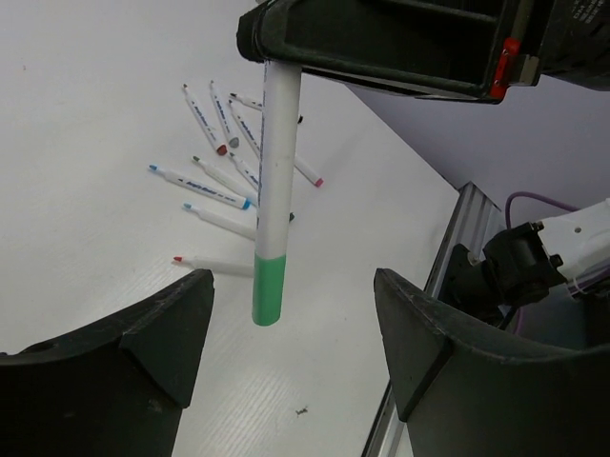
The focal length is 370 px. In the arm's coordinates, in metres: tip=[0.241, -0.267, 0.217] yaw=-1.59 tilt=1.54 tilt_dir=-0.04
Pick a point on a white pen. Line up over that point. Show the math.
White pen: at (274, 161)
Spot straight below the gripper: (292, 275)
Offset right in the picture ≈ -0.023 m
Offset up in the picture ≈ 0.023 m
Picture right, in the arm's axes = (cos(yaw), sin(yaw)) = (cos(-1.59), sin(-1.59)) = (-0.019, -1.000)
Picture up, in the arm's axes = (-sin(yaw), cos(yaw)) = (1.000, -0.019)
Move = offset right × picture right + offset up × picture up = -0.023 × (-0.019, -1.000) + 0.023 × (1.000, -0.019) = (0.023, 0.023) m
New position = tip + move = (0.241, -0.267) + (0.023, 0.023) = (0.264, -0.244) m
Distance to move = √(0.023² + 0.023²) = 0.033 m
Lined up to begin with (within 0.02 m)? 0.033 ≥ 0.02, so no
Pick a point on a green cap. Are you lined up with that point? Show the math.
Green cap: at (269, 290)
Spot straight below the gripper: (292, 275)
Offset right in the picture ≈ -0.007 m
Offset up in the picture ≈ -0.006 m
Picture right, in the arm's axes = (cos(yaw), sin(yaw)) = (cos(-1.59), sin(-1.59)) = (-0.019, -1.000)
Picture up, in the arm's axes = (-sin(yaw), cos(yaw)) = (1.000, -0.019)
Move = offset right × picture right + offset up × picture up = -0.007 × (-0.019, -1.000) + (-0.006) × (1.000, -0.019) = (-0.006, 0.007) m
New position = tip + move = (0.241, -0.267) + (-0.006, 0.007) = (0.235, -0.260) m
Distance to move = √((-0.006)² + 0.007²) = 0.009 m
Lined up (within 0.02 m)? 0.009 < 0.02, so yes
